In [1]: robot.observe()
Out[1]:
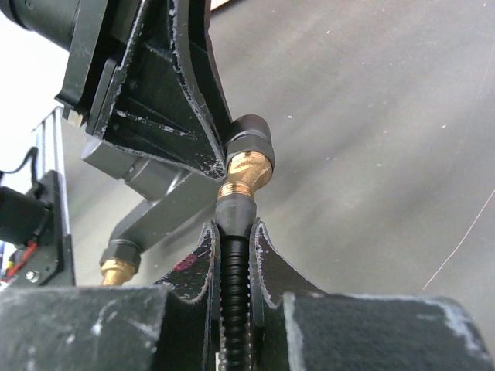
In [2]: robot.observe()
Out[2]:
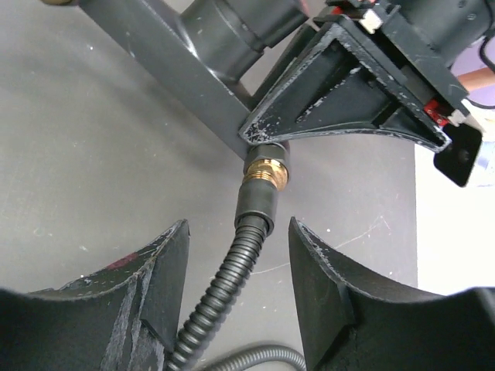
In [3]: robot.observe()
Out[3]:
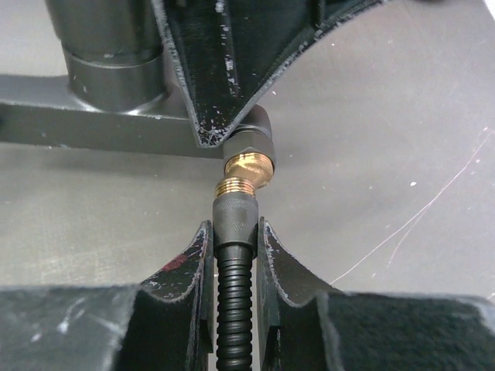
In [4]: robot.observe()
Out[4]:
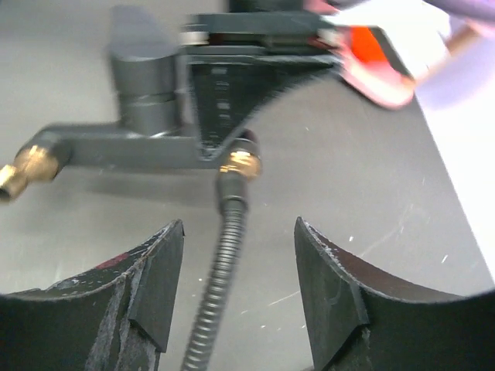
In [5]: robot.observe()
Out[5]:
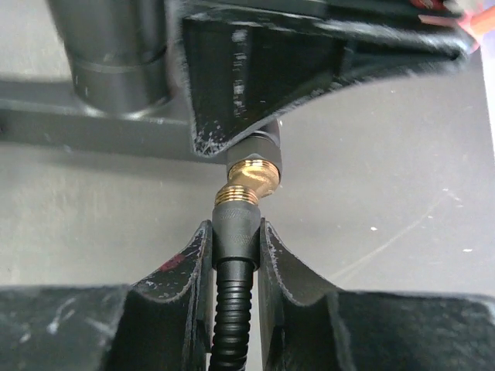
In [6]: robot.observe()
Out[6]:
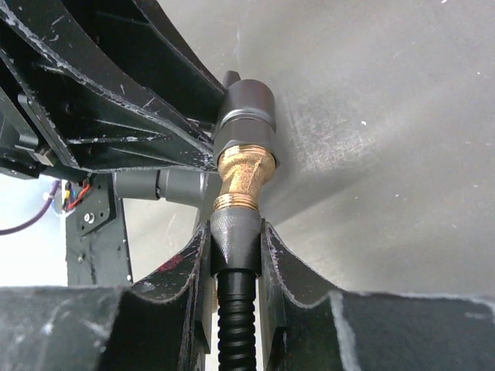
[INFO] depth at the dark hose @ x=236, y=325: 10 centimetres
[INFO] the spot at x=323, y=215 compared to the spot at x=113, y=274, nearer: the spot at x=323, y=215
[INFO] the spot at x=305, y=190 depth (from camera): 25 centimetres
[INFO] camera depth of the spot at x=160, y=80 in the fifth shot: 15 centimetres
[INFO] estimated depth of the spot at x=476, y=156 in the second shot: 20 centimetres
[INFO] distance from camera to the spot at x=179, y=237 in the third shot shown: 21 centimetres
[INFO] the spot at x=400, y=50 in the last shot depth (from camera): 24 centimetres
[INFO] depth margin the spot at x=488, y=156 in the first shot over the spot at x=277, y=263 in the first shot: 9 centimetres
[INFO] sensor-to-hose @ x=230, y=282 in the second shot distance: 13 centimetres
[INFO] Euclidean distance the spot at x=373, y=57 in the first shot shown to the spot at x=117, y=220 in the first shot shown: 31 centimetres
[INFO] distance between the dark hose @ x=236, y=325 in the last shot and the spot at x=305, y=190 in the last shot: 16 centimetres
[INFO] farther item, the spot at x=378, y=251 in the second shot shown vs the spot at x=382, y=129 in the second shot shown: the spot at x=378, y=251 in the second shot shown
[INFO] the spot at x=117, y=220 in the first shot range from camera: 34 centimetres
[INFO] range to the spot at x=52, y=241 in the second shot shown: 18 centimetres
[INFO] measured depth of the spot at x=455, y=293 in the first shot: 16 centimetres
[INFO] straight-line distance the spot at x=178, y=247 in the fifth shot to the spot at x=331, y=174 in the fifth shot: 18 centimetres
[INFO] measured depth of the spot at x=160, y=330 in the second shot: 10 centimetres
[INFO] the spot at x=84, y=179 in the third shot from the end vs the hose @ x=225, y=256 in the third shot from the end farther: the spot at x=84, y=179 in the third shot from the end
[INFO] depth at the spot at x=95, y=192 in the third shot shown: 20 centimetres
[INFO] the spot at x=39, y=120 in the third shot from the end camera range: 29 centimetres
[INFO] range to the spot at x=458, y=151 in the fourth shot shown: 59 centimetres
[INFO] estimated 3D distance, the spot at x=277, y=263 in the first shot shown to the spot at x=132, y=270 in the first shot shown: 19 centimetres
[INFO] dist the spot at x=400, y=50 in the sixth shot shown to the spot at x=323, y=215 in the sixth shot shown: 14 centimetres
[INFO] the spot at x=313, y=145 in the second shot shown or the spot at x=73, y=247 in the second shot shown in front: the spot at x=73, y=247 in the second shot shown
